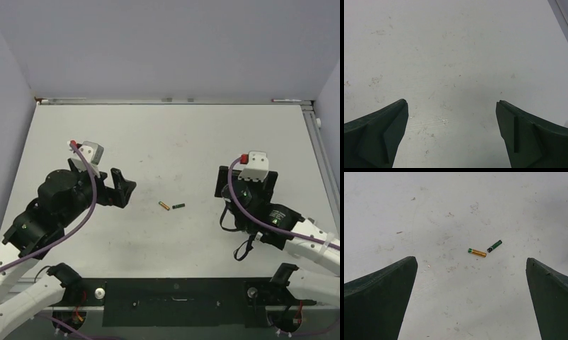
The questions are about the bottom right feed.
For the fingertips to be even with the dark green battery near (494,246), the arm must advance 19.1 cm.
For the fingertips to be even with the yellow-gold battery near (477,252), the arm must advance 16.9 cm.
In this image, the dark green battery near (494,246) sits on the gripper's right.
